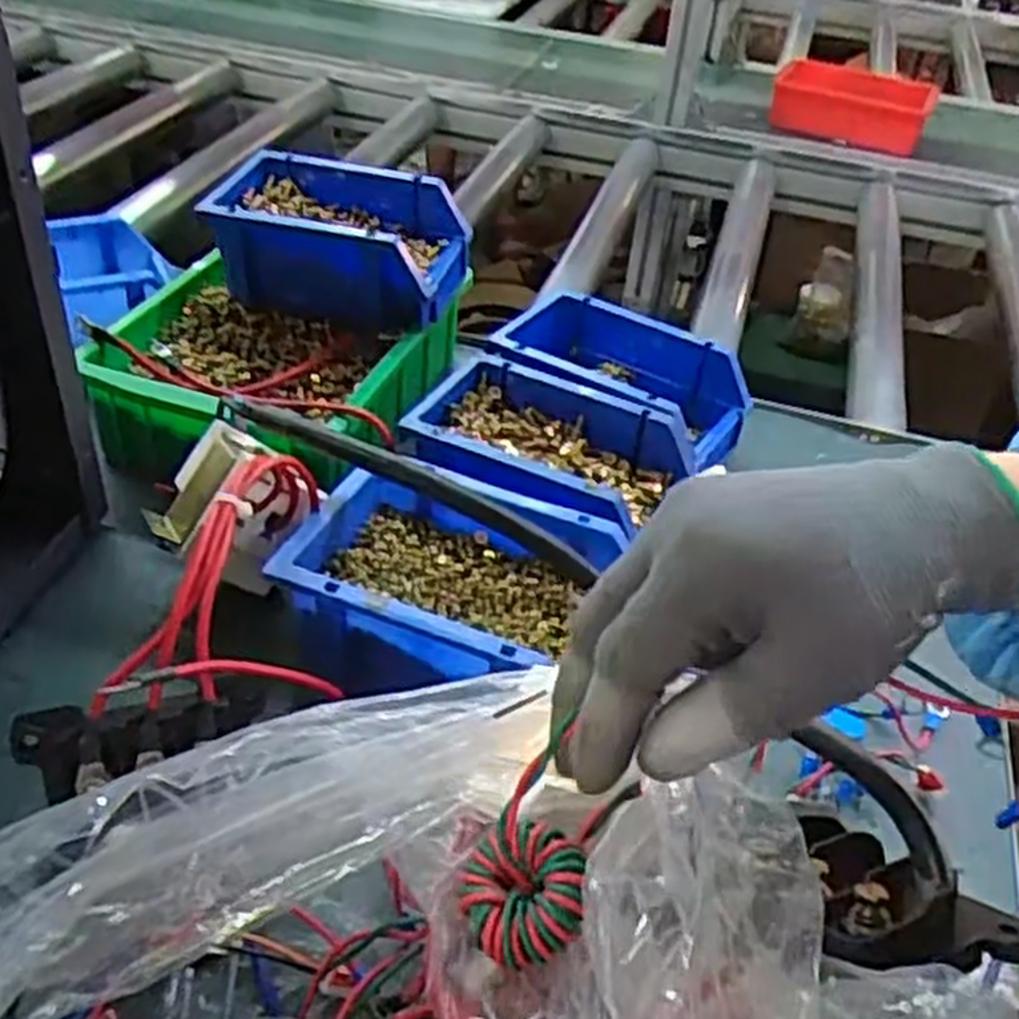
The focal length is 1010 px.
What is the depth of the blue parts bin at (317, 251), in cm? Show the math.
Edges: (195, 212), (468, 261)
Physical size ≈ 19.1 cm
Size in the image = sqrt((468 - 195)^2 + (261 - 212)^2) = 277 px
Depth = focal length * physical size / size in the image = 1010 * 19.1 / 277 = 69.6 cm
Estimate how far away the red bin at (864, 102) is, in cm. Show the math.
Edges: (773, 87), (926, 121)
Physical size ≈ 19.7 cm
Size in the image = sqrt((926 - 773)^2 + (121 - 87)^2) = 157 px
Depth = focal length * physical size / size in the image = 1010 * 19.7 / 157 = 126.7 cm
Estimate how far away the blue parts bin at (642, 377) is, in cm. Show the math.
Edges: (518, 315), (736, 444)
Physical size ≈ 17.4 cm
Size in the image = sqrt((736 - 518)^2 + (444 - 315)^2) = 253 px
Depth = focal length * physical size / size in the image = 1010 * 17.4 / 253 = 69.5 cm
